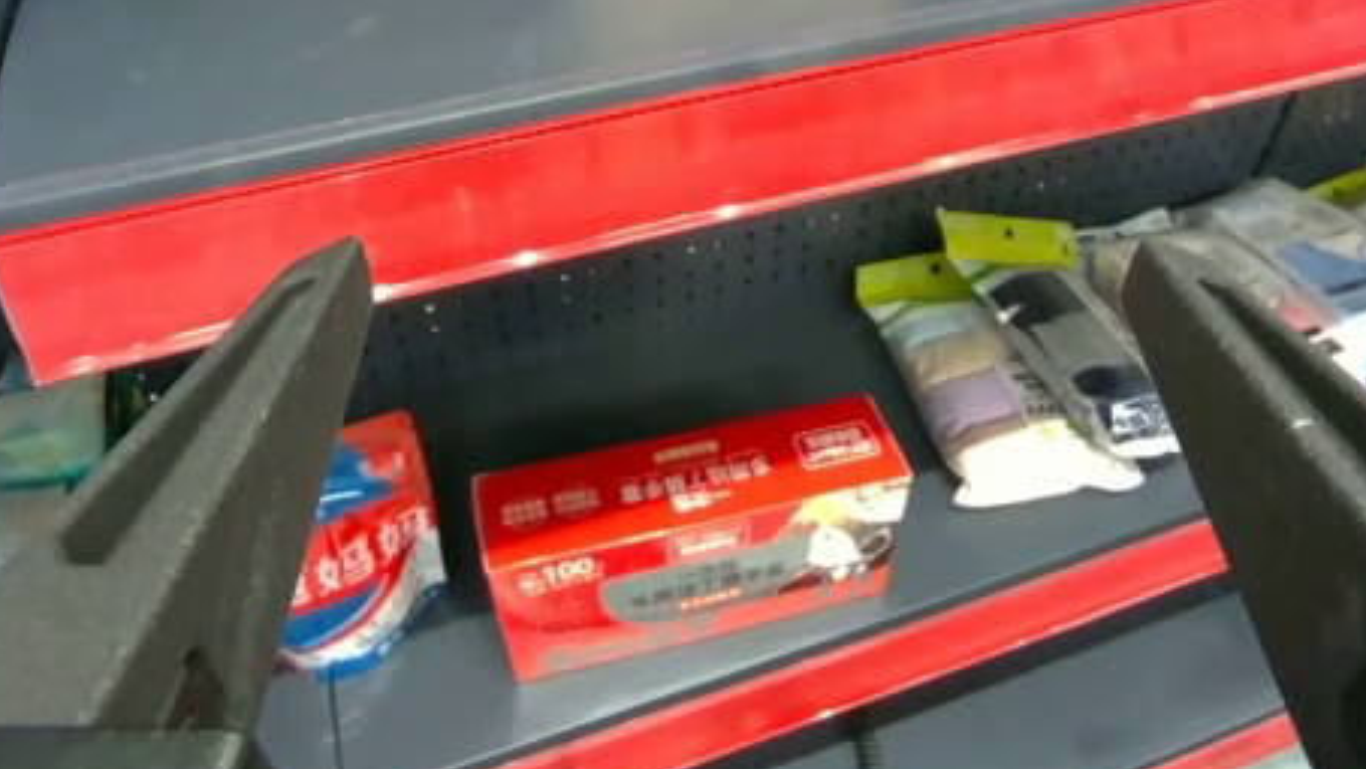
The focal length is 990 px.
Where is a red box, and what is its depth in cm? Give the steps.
Position in the image: (676, 538)
Endpoints: (490, 580), (907, 493)
Apparent size = √((907 - 490)² + (580 - 493)²) = 426 px
Actual size ≈ 23.0 cm
Depth = focal length · actual size / apparent size = 990 · 23.0 / 426 = 53.5 cm
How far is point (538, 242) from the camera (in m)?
0.284
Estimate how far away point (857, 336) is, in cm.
78.0
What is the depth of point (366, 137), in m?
0.261
